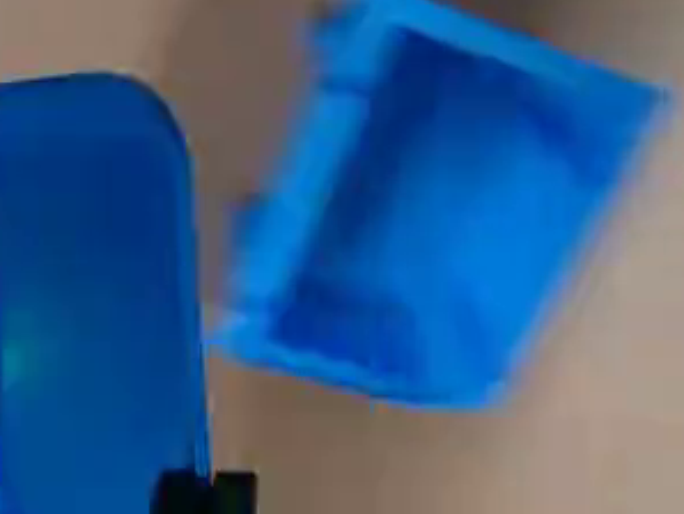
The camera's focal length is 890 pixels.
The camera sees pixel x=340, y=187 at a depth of 39.2cm.
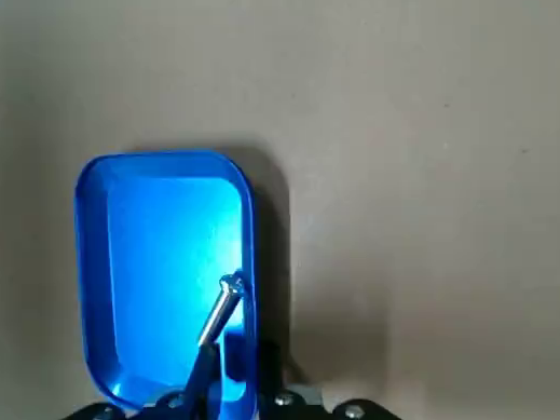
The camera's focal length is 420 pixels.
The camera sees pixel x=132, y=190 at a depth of 16.9cm.
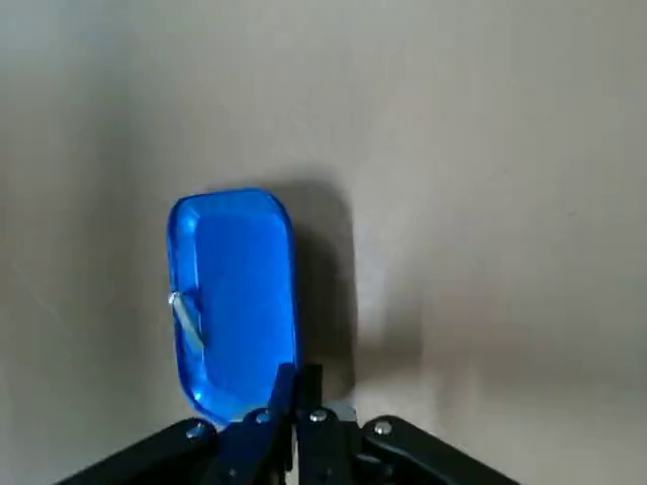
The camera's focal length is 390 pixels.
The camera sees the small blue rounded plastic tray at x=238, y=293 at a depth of 17.3cm.
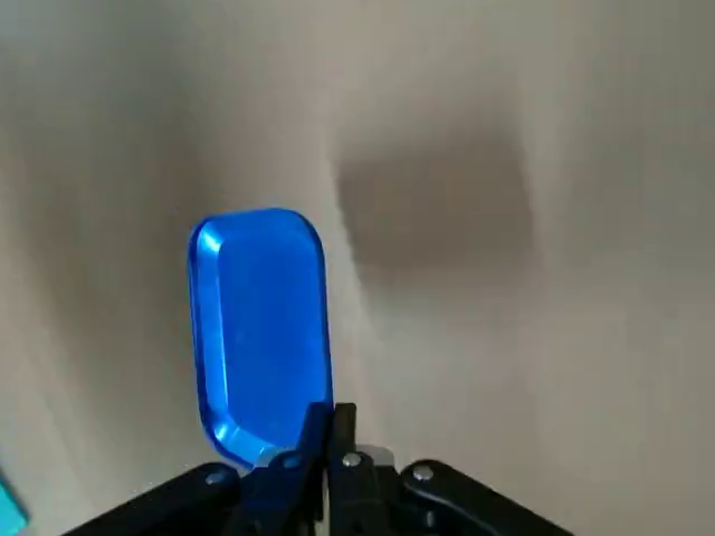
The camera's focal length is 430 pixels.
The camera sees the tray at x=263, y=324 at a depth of 17.3cm.
